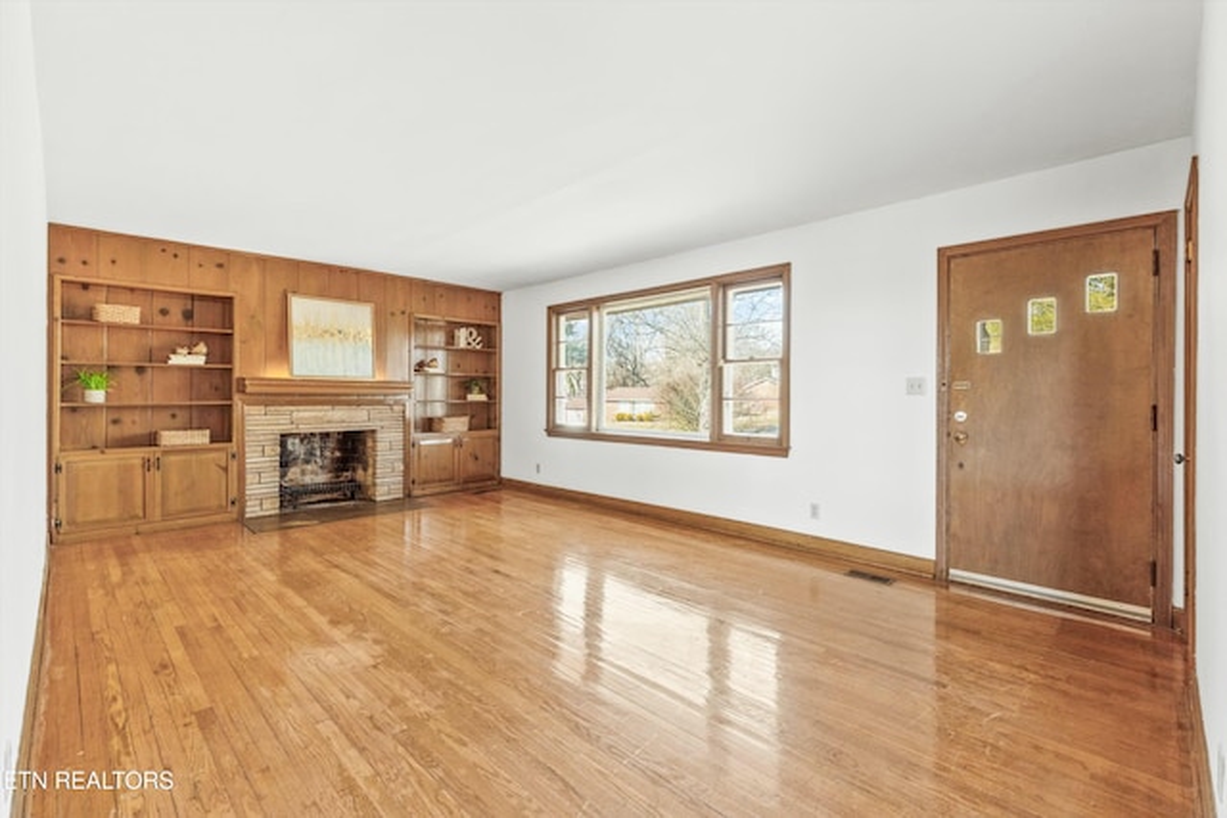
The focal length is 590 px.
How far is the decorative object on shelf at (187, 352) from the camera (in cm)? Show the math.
Edges: (166, 356), (207, 356)
Actual size ≈ 37.6 cm
Size in the image = 207 - 166 = 41 px
Distance = focal length × actual size / size in the image = 590 × 37.6 / 41 = 541.1 cm
